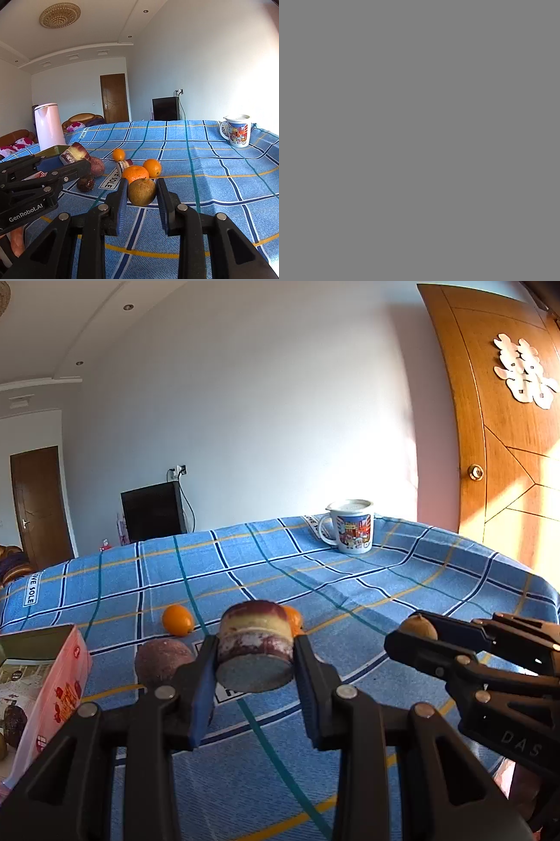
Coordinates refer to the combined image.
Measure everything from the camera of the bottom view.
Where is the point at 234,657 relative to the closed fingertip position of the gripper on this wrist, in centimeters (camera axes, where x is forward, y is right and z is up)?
(-3.5, -0.4, 0.6)

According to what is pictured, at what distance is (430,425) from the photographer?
890mm

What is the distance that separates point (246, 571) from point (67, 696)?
1.142 ft

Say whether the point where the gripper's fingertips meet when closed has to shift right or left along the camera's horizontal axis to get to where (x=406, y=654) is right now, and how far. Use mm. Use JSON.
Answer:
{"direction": "right", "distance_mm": 82}

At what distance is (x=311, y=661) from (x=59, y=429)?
4.973 meters

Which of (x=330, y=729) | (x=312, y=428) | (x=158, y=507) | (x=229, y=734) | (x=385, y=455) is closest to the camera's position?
(x=330, y=729)

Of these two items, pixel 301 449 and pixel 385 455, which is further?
pixel 301 449

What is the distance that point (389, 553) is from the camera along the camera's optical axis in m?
0.492

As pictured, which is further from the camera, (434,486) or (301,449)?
(301,449)

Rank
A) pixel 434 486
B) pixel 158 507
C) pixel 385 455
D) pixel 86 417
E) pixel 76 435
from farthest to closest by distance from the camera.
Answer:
pixel 76 435, pixel 86 417, pixel 158 507, pixel 385 455, pixel 434 486

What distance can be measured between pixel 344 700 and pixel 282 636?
0.039 m

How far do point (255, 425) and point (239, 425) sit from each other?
11.4 cm

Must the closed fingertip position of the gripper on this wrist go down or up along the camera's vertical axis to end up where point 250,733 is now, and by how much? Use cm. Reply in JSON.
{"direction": "down", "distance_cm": 7.5}

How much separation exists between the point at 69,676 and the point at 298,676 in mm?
206

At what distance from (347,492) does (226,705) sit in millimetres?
1217

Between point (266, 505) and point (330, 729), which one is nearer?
point (330, 729)

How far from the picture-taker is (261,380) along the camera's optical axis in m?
1.229

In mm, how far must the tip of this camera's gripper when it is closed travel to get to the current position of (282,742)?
80

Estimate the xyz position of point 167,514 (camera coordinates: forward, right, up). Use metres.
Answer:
(1.669, -0.761, 0.323)

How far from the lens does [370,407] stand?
1.034 meters

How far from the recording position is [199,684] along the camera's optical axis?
0.260 ft

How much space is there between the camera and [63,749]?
0.126ft

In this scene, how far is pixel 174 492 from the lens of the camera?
1.566 m

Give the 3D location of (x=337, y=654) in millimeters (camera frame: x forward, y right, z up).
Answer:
(231, 55, -86)

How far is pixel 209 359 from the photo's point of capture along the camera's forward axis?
1.311m

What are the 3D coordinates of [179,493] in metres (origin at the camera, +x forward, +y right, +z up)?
(1.587, -0.642, 0.443)

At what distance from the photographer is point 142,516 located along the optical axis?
183.2cm
